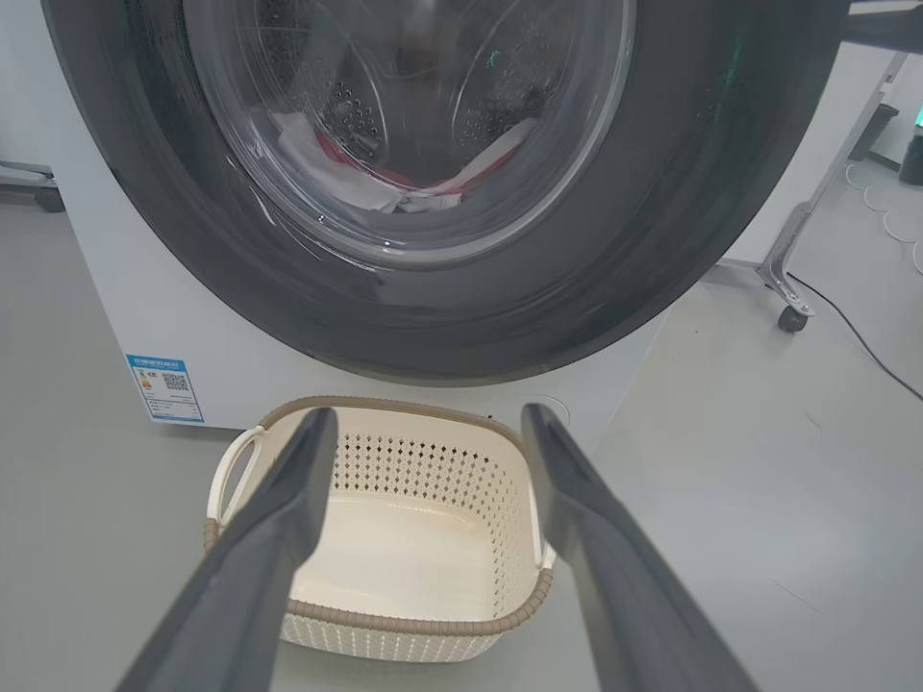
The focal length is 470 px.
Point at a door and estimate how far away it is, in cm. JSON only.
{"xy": [191, 259], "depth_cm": 36.3}
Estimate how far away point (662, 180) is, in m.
0.31
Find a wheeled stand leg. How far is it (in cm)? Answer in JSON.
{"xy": [793, 311], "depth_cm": 91.6}
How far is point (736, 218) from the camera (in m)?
0.25
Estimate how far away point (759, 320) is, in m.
0.95
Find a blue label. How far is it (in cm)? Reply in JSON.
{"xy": [163, 387], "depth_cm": 50.8}
